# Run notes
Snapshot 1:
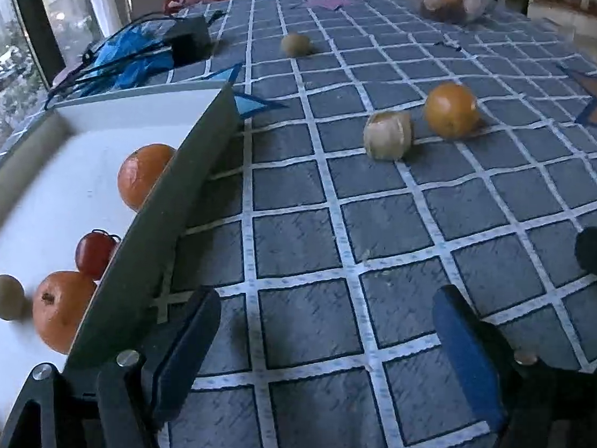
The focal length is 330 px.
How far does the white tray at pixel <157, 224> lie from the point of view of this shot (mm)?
The white tray at pixel <157, 224> sits about 136 millimetres away.
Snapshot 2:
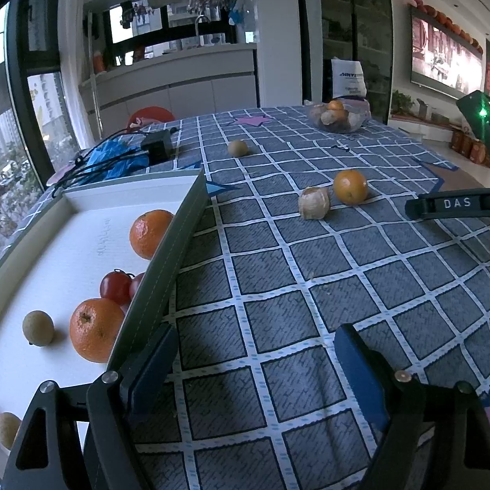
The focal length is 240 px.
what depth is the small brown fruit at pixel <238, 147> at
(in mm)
302 millimetres or so.
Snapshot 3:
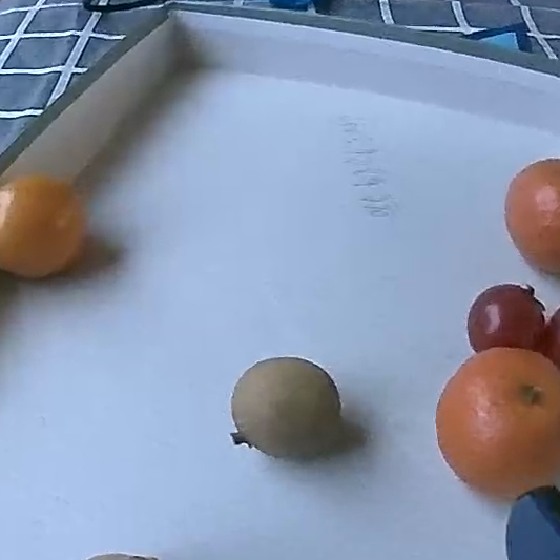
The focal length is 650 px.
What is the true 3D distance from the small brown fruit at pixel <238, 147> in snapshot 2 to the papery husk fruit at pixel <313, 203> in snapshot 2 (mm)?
It comes to 172 millimetres.
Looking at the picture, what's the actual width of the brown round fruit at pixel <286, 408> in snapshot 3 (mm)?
That'd be about 27 millimetres.
